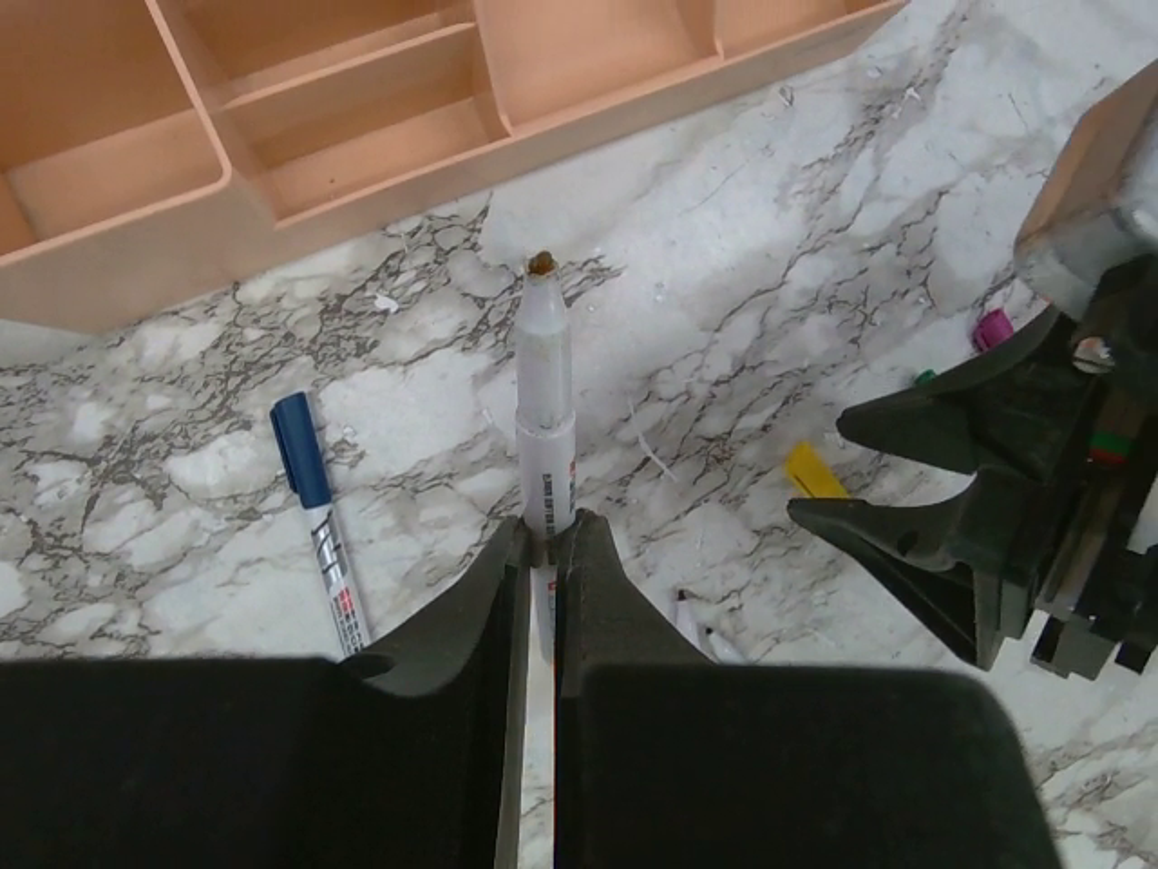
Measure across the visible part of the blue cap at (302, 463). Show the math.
Physical size ≈ 4.0 cm
Opposite edges: (285, 397), (314, 505)
Apparent size = √((314 − 285)² + (505 − 397)²) = 112 px
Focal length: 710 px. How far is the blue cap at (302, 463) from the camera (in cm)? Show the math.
Distance from the camera = focal length × physical size ÷ apparent size = 710 × 4.0 ÷ 112 = 25.4 cm
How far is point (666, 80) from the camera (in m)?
0.240
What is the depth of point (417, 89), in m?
0.234
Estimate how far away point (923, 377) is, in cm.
30.2
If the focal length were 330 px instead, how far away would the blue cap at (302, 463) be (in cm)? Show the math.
Distance from the camera = focal length × physical size ÷ apparent size = 330 × 4.0 ÷ 112 = 11.8 cm
